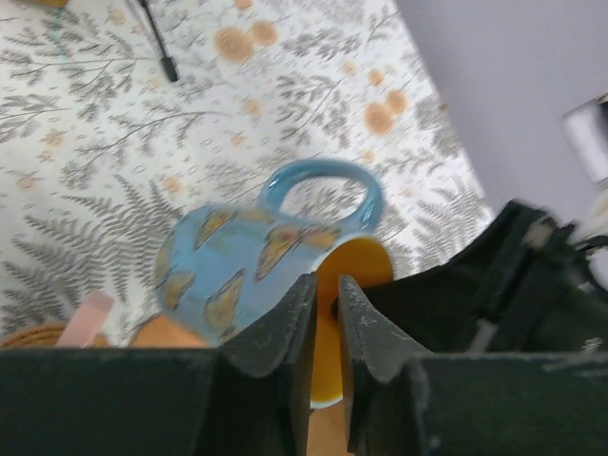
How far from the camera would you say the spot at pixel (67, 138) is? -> 35.1 cm
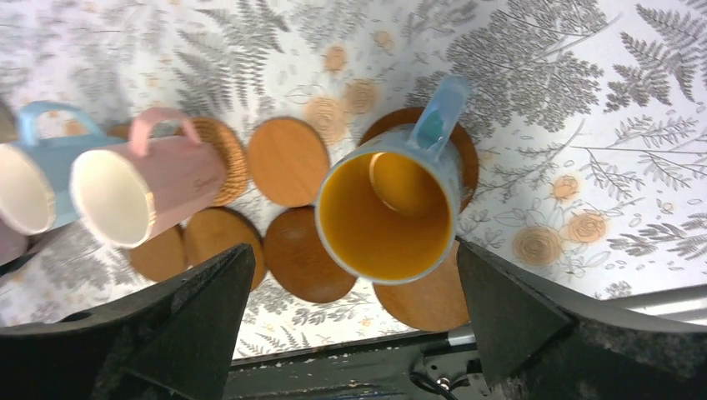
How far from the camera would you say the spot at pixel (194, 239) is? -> 41.9 cm
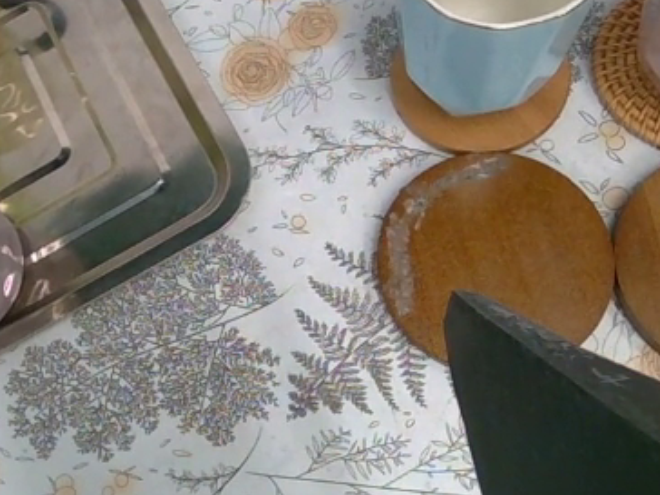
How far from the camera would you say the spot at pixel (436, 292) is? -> 38.4 cm
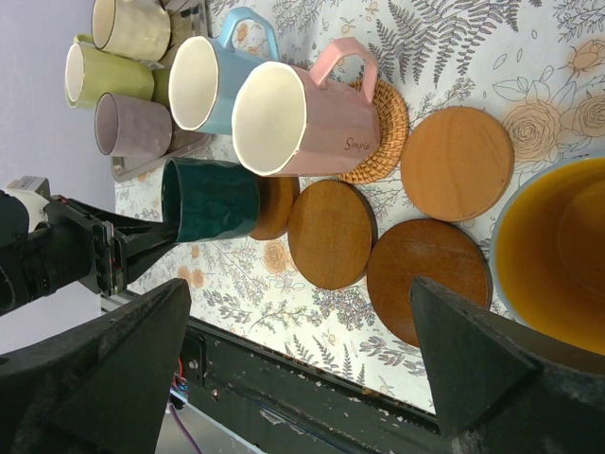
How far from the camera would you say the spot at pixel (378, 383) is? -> 38.9 cm
